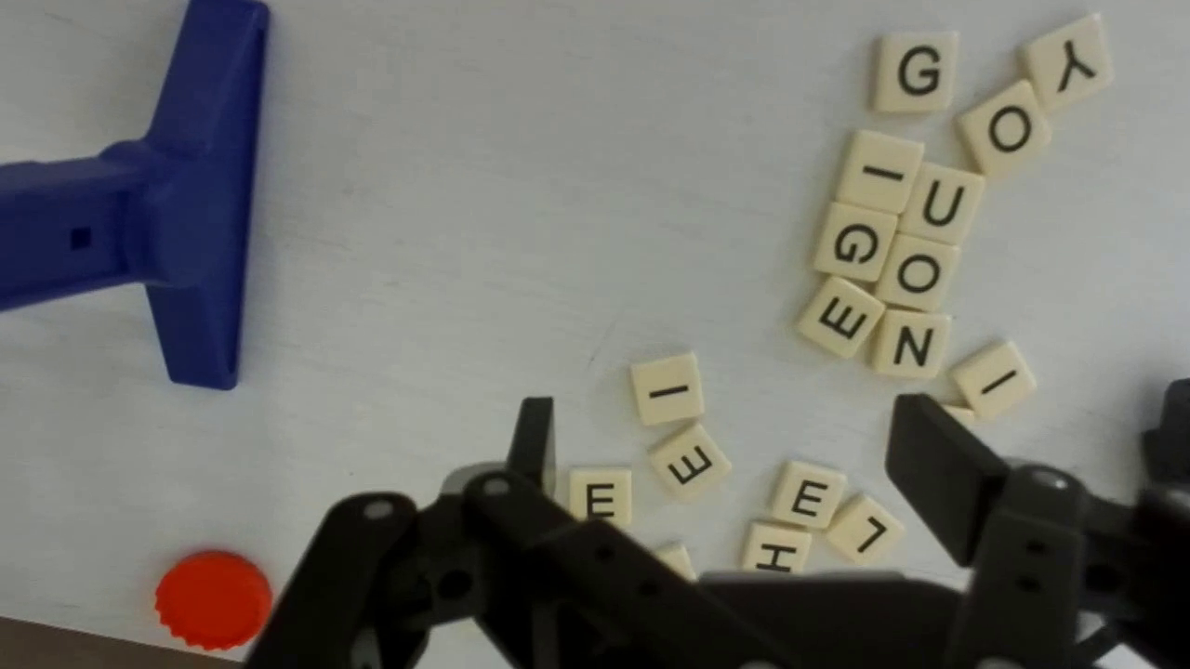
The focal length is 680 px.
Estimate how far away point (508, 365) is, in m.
0.193
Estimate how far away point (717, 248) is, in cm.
18.4
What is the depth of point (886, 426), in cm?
20.1
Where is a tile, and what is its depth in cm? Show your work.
Location: (881, 163)
Endpoints: (871, 208), (889, 136)
Size in pixels = √((889 − 871)² + (208 − 136)²) = 74 px
Actual size ≈ 1.8 cm
Depth = focal length × actual size / size in pixels = 680 × 1.8 / 74 = 16.5 cm
